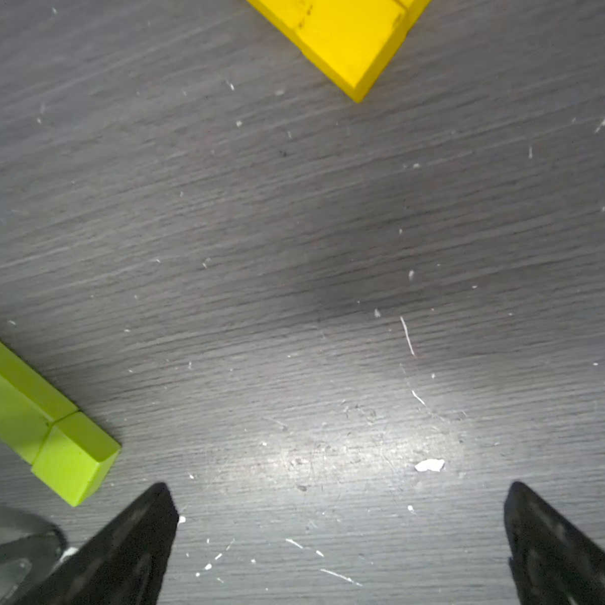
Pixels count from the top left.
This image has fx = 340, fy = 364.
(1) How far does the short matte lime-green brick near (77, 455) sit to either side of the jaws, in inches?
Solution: That's 5.2 inches left.
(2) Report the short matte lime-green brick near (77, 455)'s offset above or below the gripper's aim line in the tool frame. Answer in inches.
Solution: It's 1.9 inches down.
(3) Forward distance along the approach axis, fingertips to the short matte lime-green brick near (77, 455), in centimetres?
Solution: 5.4 centimetres more.
